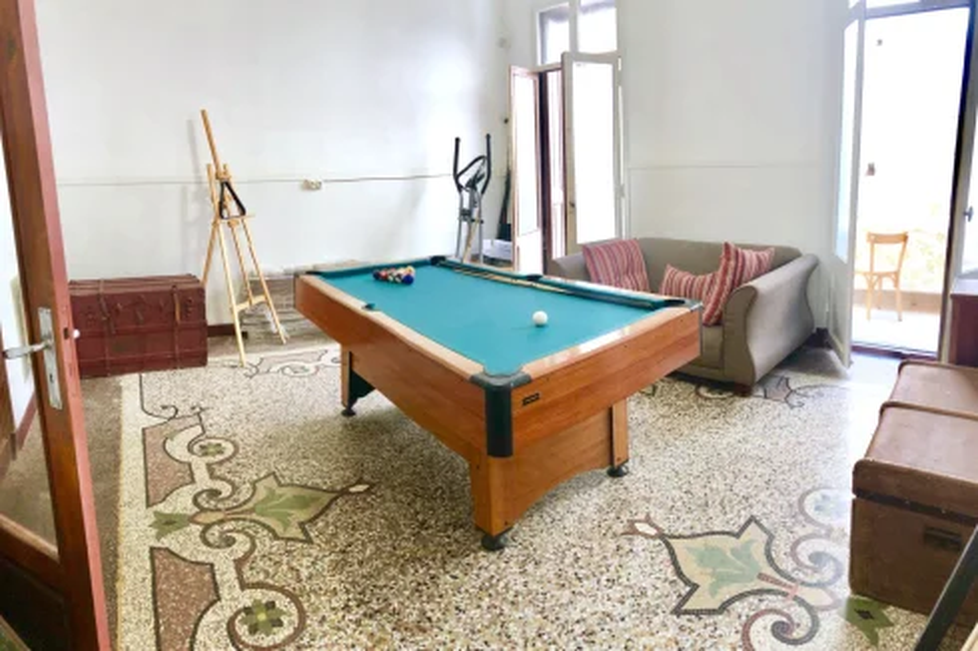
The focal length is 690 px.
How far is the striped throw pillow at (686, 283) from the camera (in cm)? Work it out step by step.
Edge pixels: (662, 278), (712, 288)
Actual span ≈ 32.8 cm
Span in pixels = √((712 - 662)² + (288 - 278)²) = 51 px
Distance from the camera = focal length · actual span / span in pixels = 690 · 32.8 / 51 = 443.8 cm
